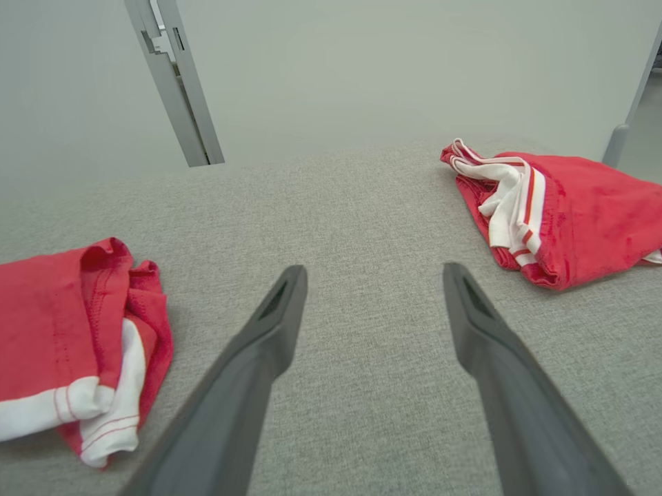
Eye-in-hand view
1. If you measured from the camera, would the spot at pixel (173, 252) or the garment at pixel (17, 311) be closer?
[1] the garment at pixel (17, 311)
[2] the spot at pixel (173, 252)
1
